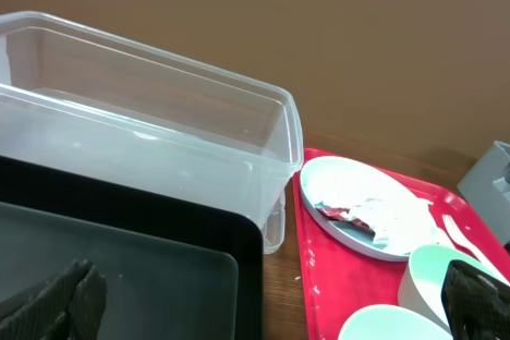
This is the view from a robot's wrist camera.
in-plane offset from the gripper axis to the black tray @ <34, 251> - Left: 17.7 centimeters, then down: 10.6 centimeters
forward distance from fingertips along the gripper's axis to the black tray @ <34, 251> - 12.9 centimeters
